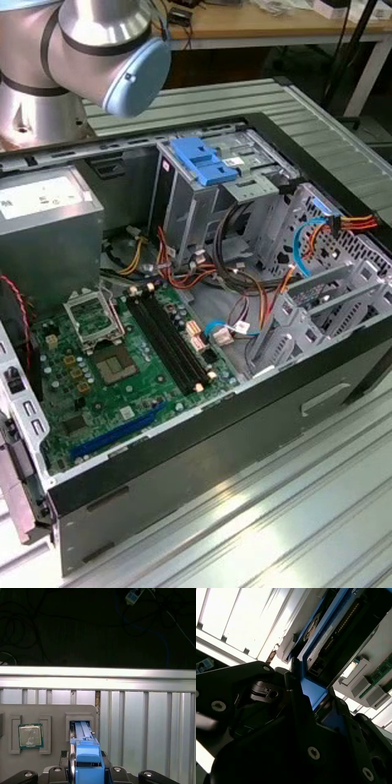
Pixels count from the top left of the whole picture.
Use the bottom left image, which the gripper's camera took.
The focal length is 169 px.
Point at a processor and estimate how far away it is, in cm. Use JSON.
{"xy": [30, 736], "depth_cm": 25.5}
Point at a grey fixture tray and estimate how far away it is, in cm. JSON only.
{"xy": [53, 711], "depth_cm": 26.7}
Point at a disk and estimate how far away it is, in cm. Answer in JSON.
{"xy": [88, 758], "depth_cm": 11.6}
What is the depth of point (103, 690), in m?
0.28
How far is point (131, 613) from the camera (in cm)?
110.2
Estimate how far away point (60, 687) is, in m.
0.28
